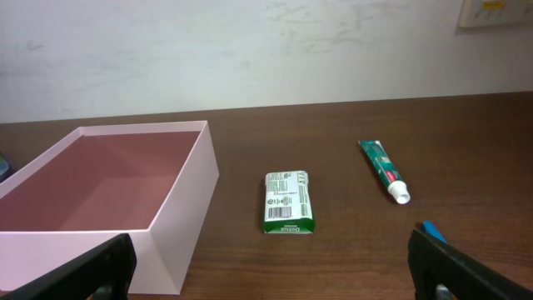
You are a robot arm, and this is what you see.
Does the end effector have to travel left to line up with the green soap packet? no
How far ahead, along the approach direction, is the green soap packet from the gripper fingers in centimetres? 16.1 cm
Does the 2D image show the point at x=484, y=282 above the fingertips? no
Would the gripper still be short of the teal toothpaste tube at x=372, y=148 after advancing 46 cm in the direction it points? no
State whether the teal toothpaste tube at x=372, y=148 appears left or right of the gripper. right
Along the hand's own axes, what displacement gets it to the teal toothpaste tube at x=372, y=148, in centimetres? right: 16.4 cm, down: 10.0 cm, forward: 30.5 cm
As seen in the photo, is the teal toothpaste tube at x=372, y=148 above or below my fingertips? above
